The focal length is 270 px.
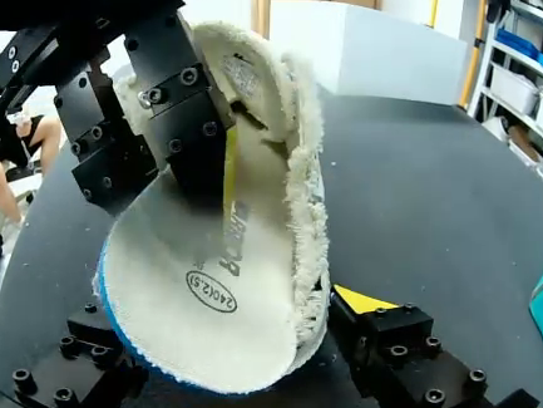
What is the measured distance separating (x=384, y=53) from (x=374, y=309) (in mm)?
382

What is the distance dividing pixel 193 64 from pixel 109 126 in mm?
35

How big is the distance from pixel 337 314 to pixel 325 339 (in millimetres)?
36

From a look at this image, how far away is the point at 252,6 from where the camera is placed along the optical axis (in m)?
1.164

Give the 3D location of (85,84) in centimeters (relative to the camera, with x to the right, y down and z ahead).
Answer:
(-6.3, -4.1, 6.7)

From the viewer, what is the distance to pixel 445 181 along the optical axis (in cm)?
22.5

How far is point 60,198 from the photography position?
176 mm

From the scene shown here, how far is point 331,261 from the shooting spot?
0.507ft

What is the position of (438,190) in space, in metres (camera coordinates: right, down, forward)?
(0.157, -0.012, 0.213)

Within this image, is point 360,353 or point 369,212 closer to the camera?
point 360,353

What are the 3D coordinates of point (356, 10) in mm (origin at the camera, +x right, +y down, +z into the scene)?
(122, -258, 275)

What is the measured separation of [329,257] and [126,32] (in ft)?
0.500

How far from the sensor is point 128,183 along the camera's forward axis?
80mm

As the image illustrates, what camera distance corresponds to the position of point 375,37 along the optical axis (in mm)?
307

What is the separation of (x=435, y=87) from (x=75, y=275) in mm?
568

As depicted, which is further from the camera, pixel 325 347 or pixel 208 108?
pixel 325 347

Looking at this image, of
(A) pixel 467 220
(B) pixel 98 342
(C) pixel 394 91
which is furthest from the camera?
(C) pixel 394 91

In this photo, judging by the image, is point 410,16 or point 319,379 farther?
point 410,16

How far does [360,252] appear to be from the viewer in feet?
0.526

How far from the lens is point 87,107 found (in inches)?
2.72

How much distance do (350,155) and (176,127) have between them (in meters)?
0.199

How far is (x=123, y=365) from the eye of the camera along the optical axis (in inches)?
2.33

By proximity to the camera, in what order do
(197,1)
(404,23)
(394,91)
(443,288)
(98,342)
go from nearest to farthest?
(98,342) < (443,288) < (404,23) < (394,91) < (197,1)
